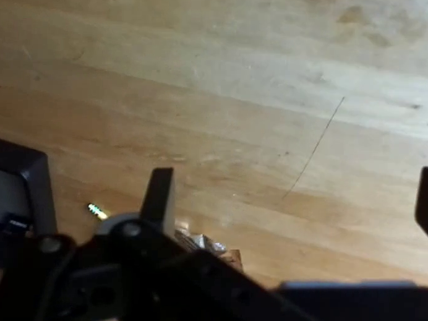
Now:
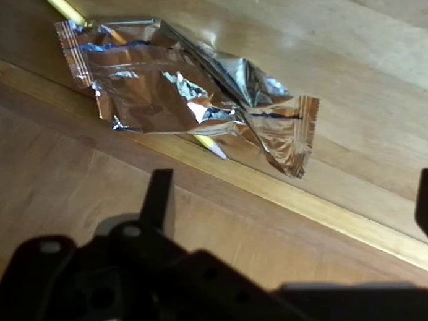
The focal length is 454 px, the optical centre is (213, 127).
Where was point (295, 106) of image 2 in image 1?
[229, 255]
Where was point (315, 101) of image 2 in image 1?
[237, 251]
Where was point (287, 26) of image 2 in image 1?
[221, 217]
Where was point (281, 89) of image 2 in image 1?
[222, 248]
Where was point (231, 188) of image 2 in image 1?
hidden
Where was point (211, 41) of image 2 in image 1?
[186, 227]
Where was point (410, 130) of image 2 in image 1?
[294, 261]
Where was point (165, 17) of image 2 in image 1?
hidden
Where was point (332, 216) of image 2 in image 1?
out of view
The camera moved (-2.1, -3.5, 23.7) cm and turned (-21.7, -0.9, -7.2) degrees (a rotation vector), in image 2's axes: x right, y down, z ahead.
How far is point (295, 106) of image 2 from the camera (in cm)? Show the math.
Match in image 1: (229, 255)
Lens distortion: small
Corrected for the turn = (229, 255) rotated by (21.7, 0.9, 7.2) degrees = (231, 82)
Disparity in x = 231 - 295 = -64 px
Pixels from centre = 231 - 213 = 18 px
Depth = (focal length * move right - pixels from centre * move ahead) / disparity = (454 * (-2.1) - 18 * 23.7) / (-64) = (-953.4 - 426.6) / (-64) = -1380 / (-64) = 21.6 cm
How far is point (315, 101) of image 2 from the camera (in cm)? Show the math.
Match in image 1: (237, 251)
Lens distortion: small
Corrected for the turn = (237, 251) rotated by (21.7, 0.9, 7.2) degrees = (239, 79)
Disparity in x = 239 - 315 = -76 px
Pixels from centre = 239 - 213 = 26 px
Depth = (focal length * move right - pixels from centre * move ahead) / disparity = (454 * (-2.1) - 26 * 23.7) / (-76) = (-953.4 - 616.2) / (-76) = -1569.6 / (-76) = 20.7 cm
